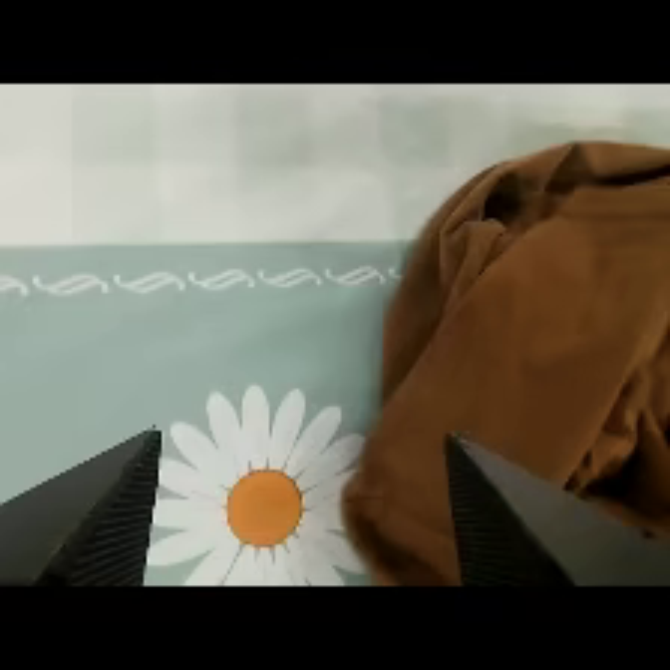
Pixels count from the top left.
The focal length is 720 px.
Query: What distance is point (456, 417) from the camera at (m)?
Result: 0.351 meters
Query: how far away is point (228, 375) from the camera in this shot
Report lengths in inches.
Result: 13.7 inches
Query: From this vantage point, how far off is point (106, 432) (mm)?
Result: 330 millimeters
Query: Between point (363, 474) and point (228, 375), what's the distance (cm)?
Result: 8.4 centimeters
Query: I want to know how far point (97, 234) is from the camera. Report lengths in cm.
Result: 33.5 centimeters
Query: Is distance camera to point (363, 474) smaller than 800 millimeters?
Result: Yes
